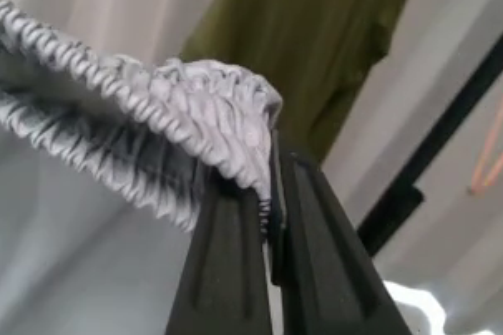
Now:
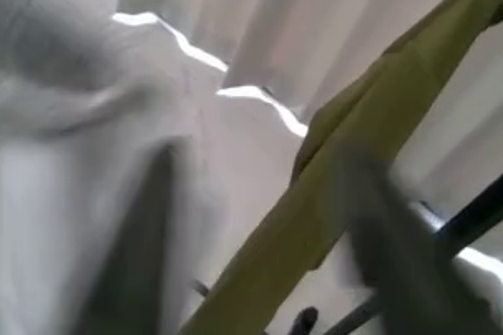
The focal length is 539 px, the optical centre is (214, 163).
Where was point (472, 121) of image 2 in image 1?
[372, 156]
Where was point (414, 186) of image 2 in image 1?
hidden
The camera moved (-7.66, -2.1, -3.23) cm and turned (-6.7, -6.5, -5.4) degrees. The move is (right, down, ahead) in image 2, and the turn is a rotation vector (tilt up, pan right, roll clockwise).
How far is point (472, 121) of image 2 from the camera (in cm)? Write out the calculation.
Same point in image 1: (372, 156)
Lens distortion: small
Corrected for the turn = (372, 156) rotated by (6.7, 6.5, 5.4) degrees = (445, 110)
Disparity in x = 445 − 472 = -27 px
Pixels from centre = 445 − 214 = 231 px
Depth = (focal length × move right − pixels from centre × move ahead) / disparity = (539 × (-7.66) − 231 × (-3.23)) / (-27) = (-4128.74 − (-746.13)) / (-27) = -3382.61 / (-27) = 125.3 cm
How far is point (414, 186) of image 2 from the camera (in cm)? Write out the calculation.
Same point in image 1: hidden, so can't triangulate
Estimated depth ≈ 140.2 cm
